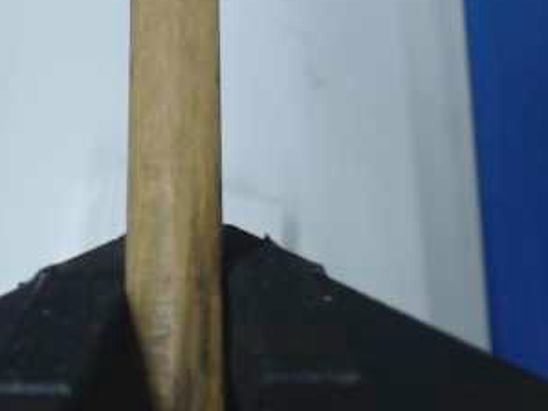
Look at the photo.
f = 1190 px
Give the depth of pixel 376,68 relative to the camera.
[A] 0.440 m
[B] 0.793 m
[A] 0.440 m
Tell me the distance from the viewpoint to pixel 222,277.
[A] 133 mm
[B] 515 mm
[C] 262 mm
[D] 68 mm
[A] 133 mm
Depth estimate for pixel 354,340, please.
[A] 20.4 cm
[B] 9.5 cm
[B] 9.5 cm
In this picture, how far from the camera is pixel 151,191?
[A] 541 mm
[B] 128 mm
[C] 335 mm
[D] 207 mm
[B] 128 mm
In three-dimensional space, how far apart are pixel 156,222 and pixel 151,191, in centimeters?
0.4 cm
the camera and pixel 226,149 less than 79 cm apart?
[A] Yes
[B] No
[A] Yes
